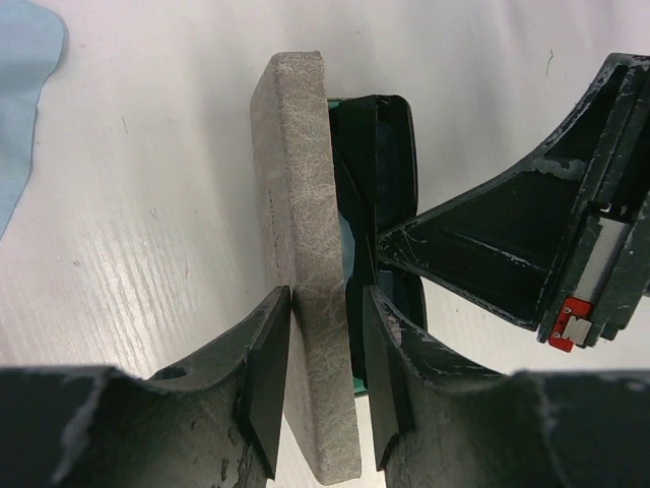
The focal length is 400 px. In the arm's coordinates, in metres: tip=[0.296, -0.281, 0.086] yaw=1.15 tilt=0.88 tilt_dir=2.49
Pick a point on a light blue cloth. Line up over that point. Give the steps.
Light blue cloth: pixel (33, 35)
Where the gripper would land: (325, 294)
Gap right in the image ≈ -0.116 m
Gap up in the image ≈ 0.110 m
Image right, in the arm's axes = (cos(yaw), sin(yaw)) = (cos(1.15), sin(1.15)) = (0.408, 0.913)
Image up, in the arm's axes = (-sin(yaw), cos(yaw)) = (-0.913, 0.408)
Move = gap right × image right + gap up × image up = -0.116 × (0.408, 0.913) + 0.110 × (-0.913, 0.408) = (-0.148, -0.061) m
Goal = tip + move = (0.296, -0.281) + (-0.148, -0.061) = (0.148, -0.342) m
Distance to move = √((-0.148)² + (-0.061)²) = 0.160 m
Lined up before moving (within 0.02 m)? 0.160 ≥ 0.02, so no
